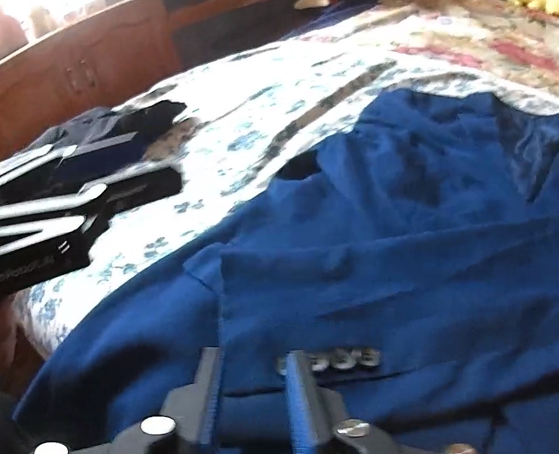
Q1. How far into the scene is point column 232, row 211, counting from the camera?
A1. 33.6 centimeters

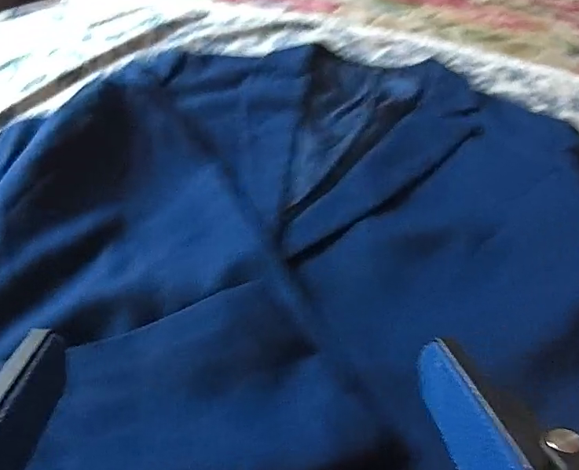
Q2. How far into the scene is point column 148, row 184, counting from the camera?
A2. 29.2 centimeters

